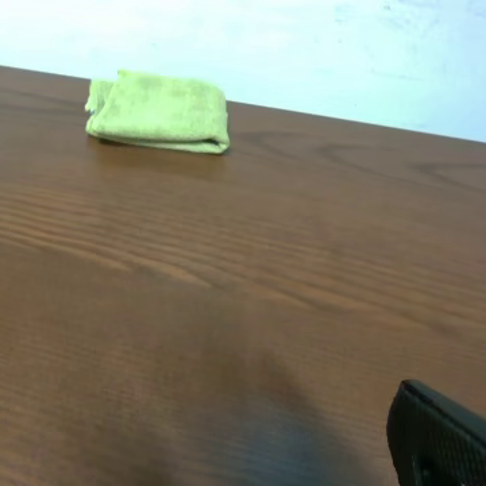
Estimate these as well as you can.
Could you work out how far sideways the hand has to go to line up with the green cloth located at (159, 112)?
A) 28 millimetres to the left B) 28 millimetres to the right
A
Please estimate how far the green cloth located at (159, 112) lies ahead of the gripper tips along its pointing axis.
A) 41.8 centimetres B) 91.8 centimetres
A
